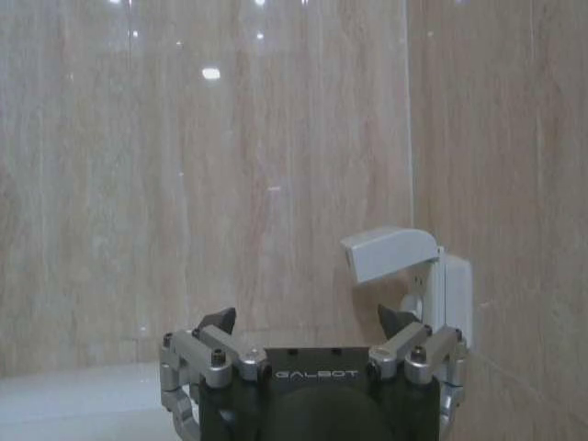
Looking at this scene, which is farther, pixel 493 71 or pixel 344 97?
pixel 344 97

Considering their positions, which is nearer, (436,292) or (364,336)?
(436,292)

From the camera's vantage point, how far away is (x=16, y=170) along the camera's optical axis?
471 mm

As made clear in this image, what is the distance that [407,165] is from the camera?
0.513 m

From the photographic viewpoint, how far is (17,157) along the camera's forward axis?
0.472 metres

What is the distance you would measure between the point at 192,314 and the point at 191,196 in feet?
0.474

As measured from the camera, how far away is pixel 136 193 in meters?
0.483

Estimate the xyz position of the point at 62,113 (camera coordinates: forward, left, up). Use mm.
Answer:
(481, 381, 136)

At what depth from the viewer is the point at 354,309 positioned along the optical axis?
0.492m

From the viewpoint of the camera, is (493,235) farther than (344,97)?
No

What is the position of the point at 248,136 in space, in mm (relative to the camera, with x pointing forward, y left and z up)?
(500, 81, 112)

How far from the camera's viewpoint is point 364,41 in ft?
1.716

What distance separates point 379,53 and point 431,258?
303 mm

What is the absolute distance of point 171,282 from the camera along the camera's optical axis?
1.573 ft

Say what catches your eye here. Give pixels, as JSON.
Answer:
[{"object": "white wall-mounted box", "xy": [408, 267]}]

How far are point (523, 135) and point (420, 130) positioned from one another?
20.3 cm

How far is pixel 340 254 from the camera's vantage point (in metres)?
0.498

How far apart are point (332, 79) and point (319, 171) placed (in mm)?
124
